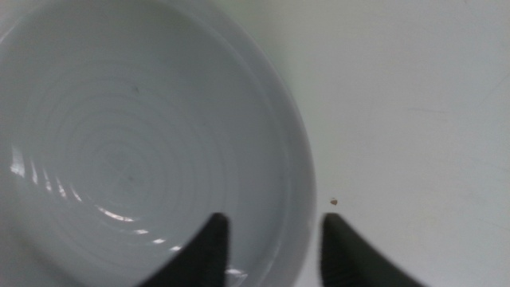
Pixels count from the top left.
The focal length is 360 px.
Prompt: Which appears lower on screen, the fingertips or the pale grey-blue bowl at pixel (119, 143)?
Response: the fingertips

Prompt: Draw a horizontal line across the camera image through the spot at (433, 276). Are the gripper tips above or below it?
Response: above

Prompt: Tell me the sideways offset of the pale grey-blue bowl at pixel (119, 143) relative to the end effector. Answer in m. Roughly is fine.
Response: left 0.07 meters

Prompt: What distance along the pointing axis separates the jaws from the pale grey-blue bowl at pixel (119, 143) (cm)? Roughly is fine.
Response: roughly 6 centimeters

